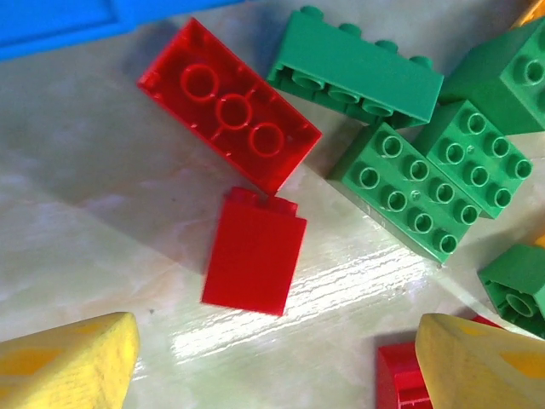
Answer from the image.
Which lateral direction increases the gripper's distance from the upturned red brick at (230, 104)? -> right
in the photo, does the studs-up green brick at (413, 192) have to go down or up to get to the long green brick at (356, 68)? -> up
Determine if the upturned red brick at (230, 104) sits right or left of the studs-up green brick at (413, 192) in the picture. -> left
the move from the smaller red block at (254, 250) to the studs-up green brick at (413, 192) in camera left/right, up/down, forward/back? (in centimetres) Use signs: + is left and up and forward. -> -6.7, +2.2, +2.2
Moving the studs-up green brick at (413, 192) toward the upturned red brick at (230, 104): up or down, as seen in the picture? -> up
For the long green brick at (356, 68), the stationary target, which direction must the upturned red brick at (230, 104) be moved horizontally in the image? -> right
